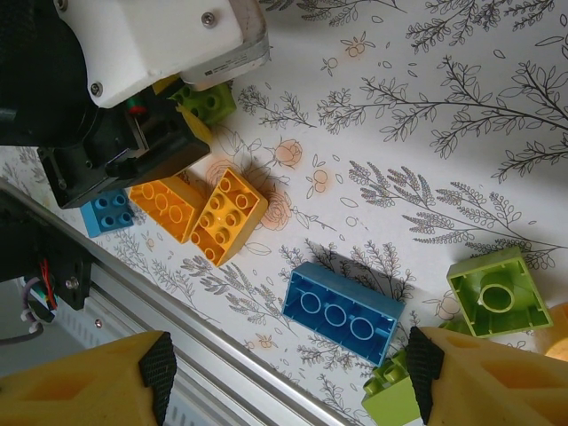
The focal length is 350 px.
**depth from camera for the spot at pixel (82, 38)**
5.5 inches or so.

**whether the blue brick at (343, 312) is farther from the viewer than the spot at pixel (331, 381)**
no

**How far back from the lens is the spot at pixel (460, 125)?**
It's about 6.6 inches away.

**From this vantage point, how far off is the spot at pixel (543, 372)?**
Somewhere near 2.6 inches.

**what depth is the spot at pixel (375, 113) at**
The depth is 7.3 inches.

**Which sits further from the lens, the spot at pixel (9, 216) or the spot at pixel (471, 244)?**
The spot at pixel (9, 216) is further away.

**Measure the straight-line distance from the spot at pixel (460, 125) to the blue brick at (343, 312).**
Roughly 4.6 inches in a straight line.

